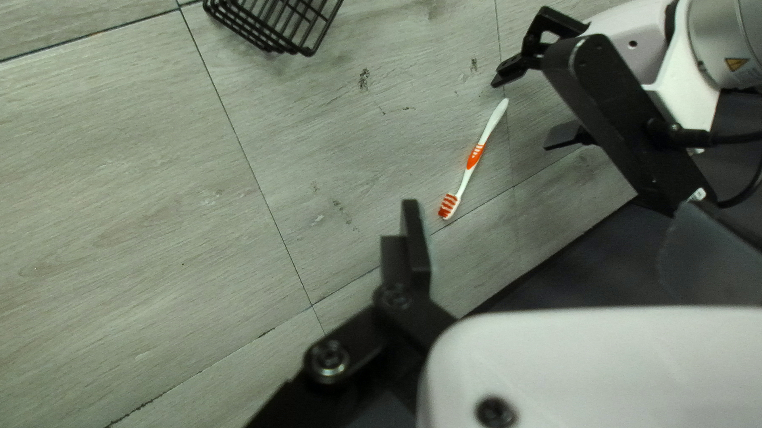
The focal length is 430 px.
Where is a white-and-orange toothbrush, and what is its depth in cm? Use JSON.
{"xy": [451, 202], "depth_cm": 51.2}
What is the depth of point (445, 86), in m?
0.461
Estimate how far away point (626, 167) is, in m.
0.317
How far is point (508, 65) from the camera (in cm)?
41.5
